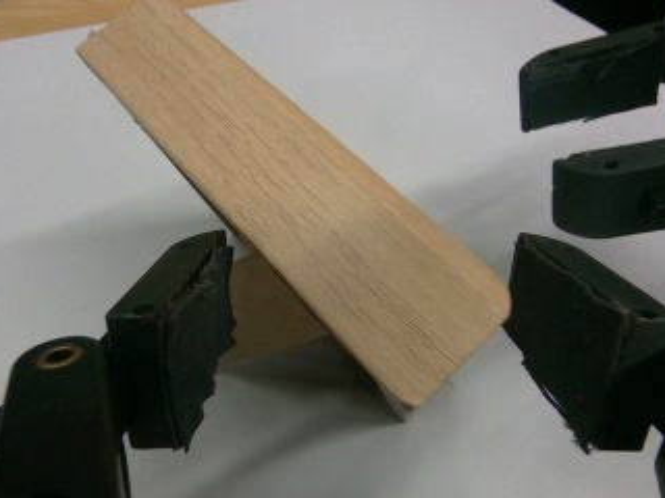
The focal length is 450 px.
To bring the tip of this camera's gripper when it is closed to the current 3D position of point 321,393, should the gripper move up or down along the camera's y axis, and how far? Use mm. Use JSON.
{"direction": "down", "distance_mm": 57}

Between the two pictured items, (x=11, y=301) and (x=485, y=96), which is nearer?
(x=11, y=301)

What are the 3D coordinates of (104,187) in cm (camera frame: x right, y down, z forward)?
(-11.8, -3.2, 23.2)

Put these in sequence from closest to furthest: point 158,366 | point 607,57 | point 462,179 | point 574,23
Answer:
point 158,366
point 607,57
point 462,179
point 574,23

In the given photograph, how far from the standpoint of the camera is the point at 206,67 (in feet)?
0.355

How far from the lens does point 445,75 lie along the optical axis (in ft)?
1.138

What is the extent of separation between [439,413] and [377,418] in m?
0.027

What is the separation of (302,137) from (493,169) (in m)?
0.221

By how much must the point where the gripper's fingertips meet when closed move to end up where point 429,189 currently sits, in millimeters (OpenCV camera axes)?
(48, -37, 155)

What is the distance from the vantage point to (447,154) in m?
0.289

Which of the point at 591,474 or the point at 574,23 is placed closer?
the point at 591,474

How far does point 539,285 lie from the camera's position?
88 millimetres

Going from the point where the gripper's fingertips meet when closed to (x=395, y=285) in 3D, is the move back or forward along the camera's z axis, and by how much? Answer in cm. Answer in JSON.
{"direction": "back", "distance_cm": 3.0}

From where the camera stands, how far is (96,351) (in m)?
0.066

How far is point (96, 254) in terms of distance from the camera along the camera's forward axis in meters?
0.208

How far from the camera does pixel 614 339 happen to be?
0.069 metres

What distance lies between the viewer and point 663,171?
10.4cm

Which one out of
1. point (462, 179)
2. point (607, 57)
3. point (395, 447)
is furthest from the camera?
point (462, 179)

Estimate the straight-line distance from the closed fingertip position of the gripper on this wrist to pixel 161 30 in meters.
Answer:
0.078

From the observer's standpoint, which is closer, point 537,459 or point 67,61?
point 537,459

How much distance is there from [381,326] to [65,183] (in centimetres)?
21.5

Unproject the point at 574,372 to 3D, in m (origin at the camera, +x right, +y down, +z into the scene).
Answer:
(0.042, 0.021, 0.078)

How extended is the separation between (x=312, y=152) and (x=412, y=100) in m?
0.247

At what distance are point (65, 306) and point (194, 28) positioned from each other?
5.37 inches

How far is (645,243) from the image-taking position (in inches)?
10.55

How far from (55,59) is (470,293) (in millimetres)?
320

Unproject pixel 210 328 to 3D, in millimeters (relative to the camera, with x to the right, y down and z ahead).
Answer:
(-23, 15, 84)
